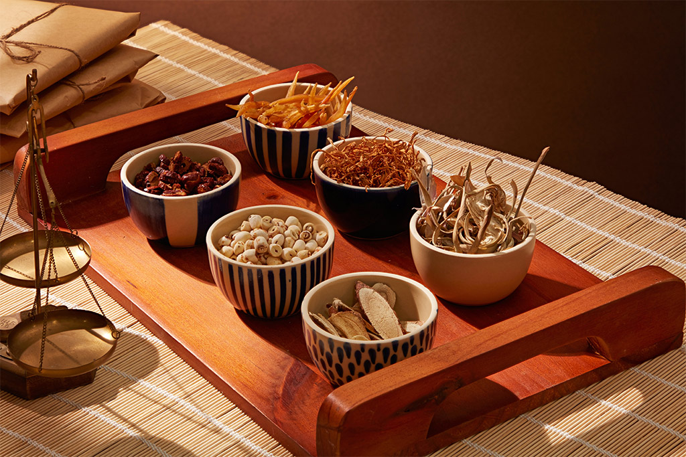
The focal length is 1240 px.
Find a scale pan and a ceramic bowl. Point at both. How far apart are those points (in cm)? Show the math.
Scale pan: pixel (63, 342), depth ≈ 89.6 cm
Ceramic bowl: pixel (367, 352), depth ≈ 90.1 cm
Difference across the image ≈ 21.9 cm
Depth difference = 90.1 − 89.6 = 0.5 cm
Distance = √(difference across the image² + depth difference²) = √(21.9² + 0.5²) = 21.9 cm
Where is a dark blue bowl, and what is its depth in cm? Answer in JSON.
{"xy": [179, 209], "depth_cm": 108.7}
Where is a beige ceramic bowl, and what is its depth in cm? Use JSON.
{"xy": [471, 268], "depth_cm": 99.2}
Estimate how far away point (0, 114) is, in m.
1.344
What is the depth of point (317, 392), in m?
0.947
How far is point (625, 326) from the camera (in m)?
0.974
